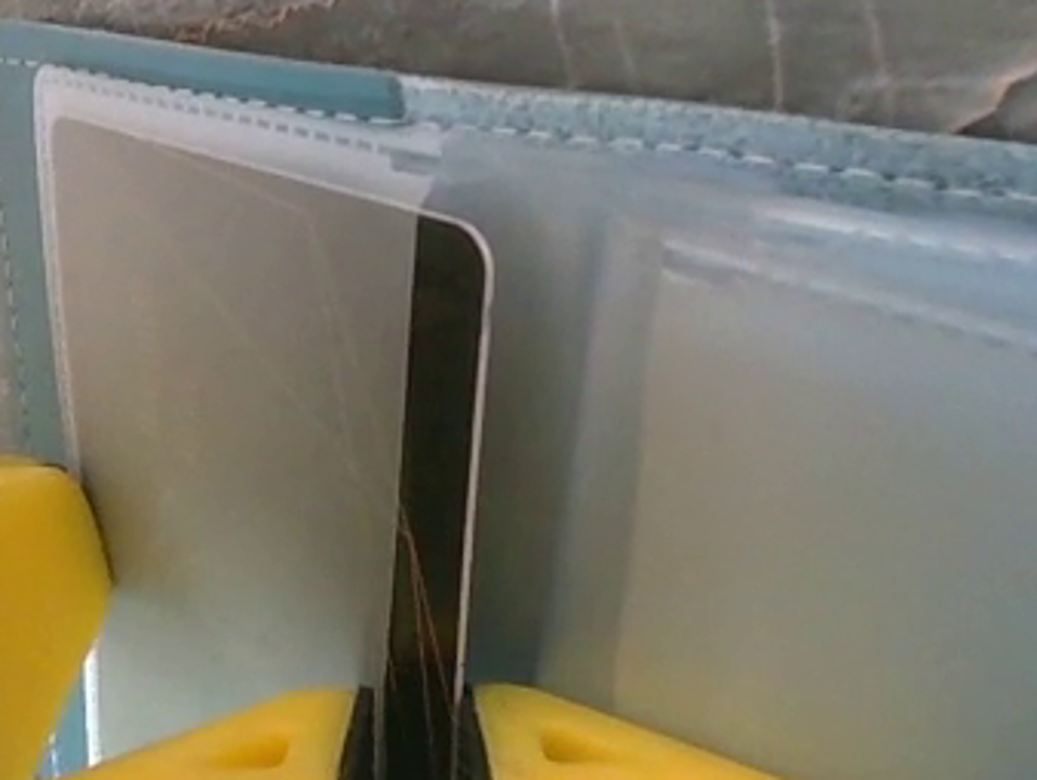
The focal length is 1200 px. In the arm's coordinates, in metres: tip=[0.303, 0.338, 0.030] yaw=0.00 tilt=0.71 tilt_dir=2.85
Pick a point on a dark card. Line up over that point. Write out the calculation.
Dark card: at (446, 437)
Going straight down, the gripper lands at: (449, 713)
Error right in the image ≈ -0.002 m
Error up in the image ≈ 0.023 m
Image right, in the arm's axes = (cos(yaw), sin(yaw)) = (cos(0.00), sin(0.00)) = (1.000, 0.000)
Image up, in the arm's axes = (-sin(yaw), cos(yaw)) = (0.000, 1.000)
Move = error right · image right + error up · image up = -0.002 · (1.000, 0.000) + 0.023 · (0.000, 1.000) = (-0.002, 0.023) m
Goal = tip + move = (0.303, 0.338) + (-0.002, 0.023) = (0.301, 0.361) m
Distance to move = √((-0.002)² + 0.023²) = 0.023 m
Lined up before moving (within 0.02 m)? 0.023 ≥ 0.02, so no
